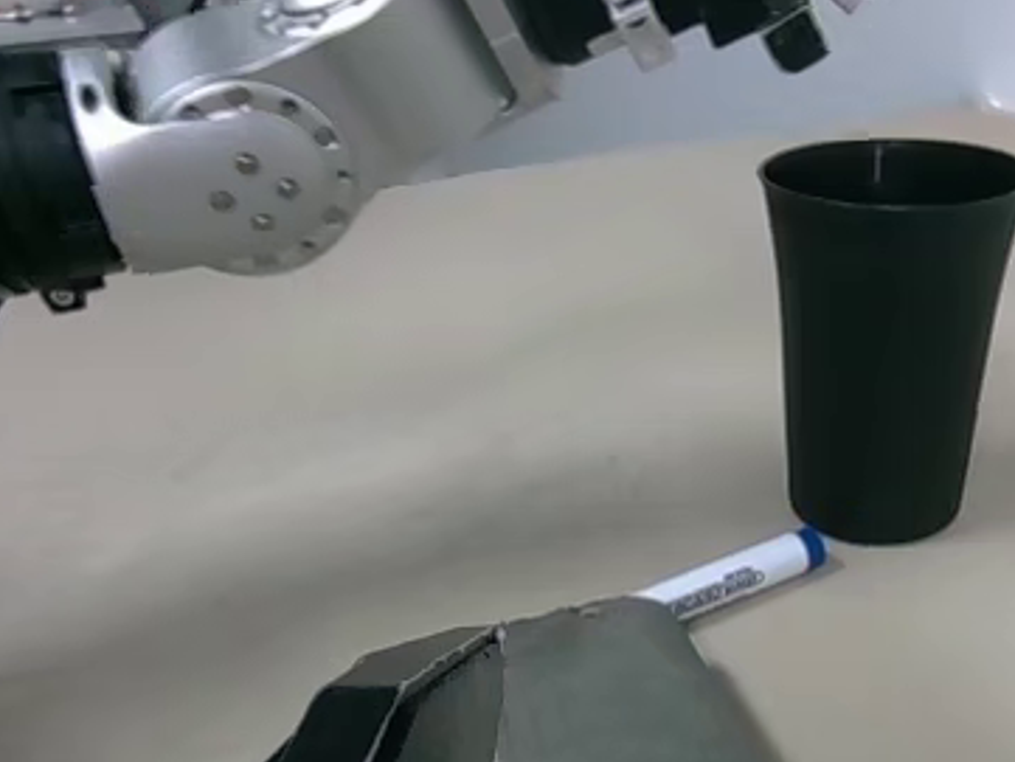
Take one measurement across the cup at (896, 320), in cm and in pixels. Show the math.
Physical span ~ 12.6 cm
Opposite edges: (896, 139), (896, 544)
Apparent span = 544 - 139 = 405 px
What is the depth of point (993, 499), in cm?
37.6
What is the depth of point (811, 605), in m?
0.33
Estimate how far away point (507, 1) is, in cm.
25.9
